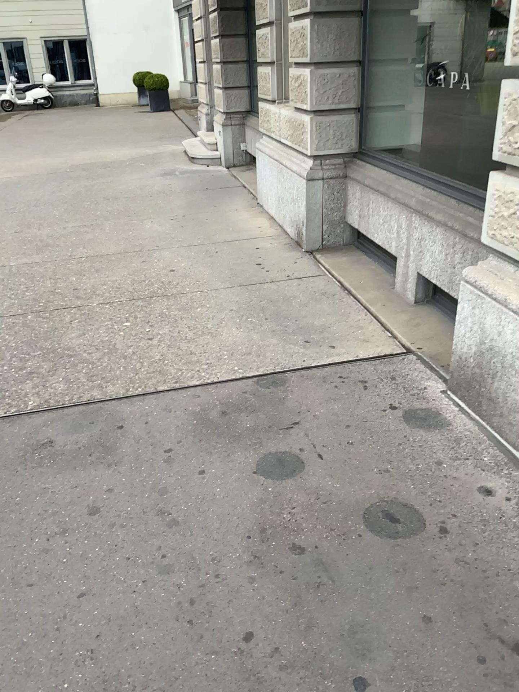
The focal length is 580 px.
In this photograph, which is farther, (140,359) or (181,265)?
(181,265)

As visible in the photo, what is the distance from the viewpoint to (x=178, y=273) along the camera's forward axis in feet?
14.1

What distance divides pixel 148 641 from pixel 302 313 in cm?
227

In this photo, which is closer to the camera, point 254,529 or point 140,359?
point 254,529

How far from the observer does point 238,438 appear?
7.79 ft

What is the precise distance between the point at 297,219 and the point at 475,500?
10.5ft

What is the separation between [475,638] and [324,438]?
98 cm

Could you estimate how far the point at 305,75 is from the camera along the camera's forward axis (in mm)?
4254

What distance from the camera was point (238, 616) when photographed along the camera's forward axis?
5.19 ft

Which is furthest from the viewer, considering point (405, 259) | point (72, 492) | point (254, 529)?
point (405, 259)

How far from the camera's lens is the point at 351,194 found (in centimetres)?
464

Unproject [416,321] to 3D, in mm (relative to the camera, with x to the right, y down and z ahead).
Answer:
(903, -96, 3307)

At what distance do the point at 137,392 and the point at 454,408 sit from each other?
1.46 meters

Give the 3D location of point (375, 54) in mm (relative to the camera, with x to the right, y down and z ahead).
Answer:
(857, -2075, 4219)

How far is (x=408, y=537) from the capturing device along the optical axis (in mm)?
1801

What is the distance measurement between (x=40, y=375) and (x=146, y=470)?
115 centimetres

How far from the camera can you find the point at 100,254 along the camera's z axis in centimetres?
476

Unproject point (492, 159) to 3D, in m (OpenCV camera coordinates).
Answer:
(0.92, -0.70, 2.27)

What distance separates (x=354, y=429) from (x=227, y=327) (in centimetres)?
127

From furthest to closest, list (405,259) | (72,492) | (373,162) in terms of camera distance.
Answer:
1. (373,162)
2. (405,259)
3. (72,492)

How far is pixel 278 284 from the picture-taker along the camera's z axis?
3.97 metres

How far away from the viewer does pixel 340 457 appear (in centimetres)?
221

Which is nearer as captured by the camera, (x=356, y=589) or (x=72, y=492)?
(x=356, y=589)
